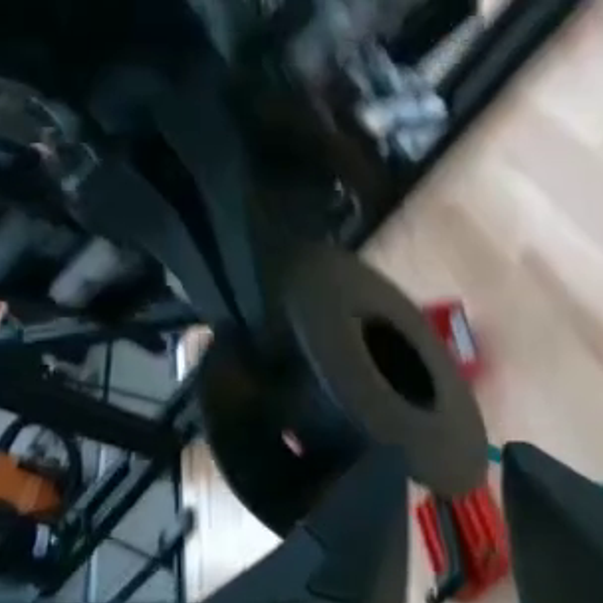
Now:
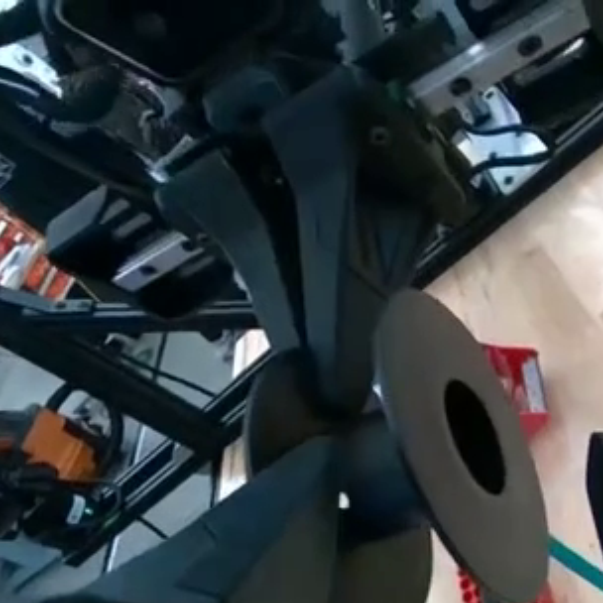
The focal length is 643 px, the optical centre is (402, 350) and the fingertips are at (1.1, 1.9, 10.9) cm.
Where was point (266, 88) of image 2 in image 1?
[144, 83]
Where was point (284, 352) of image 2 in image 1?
[220, 327]
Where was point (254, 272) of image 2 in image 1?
[178, 260]
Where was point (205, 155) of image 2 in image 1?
[107, 163]
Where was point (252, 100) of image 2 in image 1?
[135, 97]
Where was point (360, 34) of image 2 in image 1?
[229, 20]
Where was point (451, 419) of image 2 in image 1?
[370, 347]
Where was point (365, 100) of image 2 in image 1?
[242, 80]
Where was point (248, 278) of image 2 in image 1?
[176, 268]
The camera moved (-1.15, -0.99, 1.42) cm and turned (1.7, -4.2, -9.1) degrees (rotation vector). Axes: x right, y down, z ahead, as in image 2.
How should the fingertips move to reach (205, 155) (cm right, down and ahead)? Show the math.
Match in image 1: (107, 163)
Lens distortion: too large to triangulate
Depth by eye ≈ 17.2 cm
Right of the camera = (x − centre x) × depth ÷ focal length = (205 − 402) × 17.2 ÷ 643 = -5.3 cm
Down from the camera = (y − centre y) × depth ÷ focal length = (155 − 350) × 17.2 ÷ 643 = -5.2 cm
Offset = (right, down, depth) − fingertips = (-5.3, -5.2, 17.2) − (1.1, 1.9, 10.9) = (-6.4, -7.1, 6.3) cm
Between the fingers? no
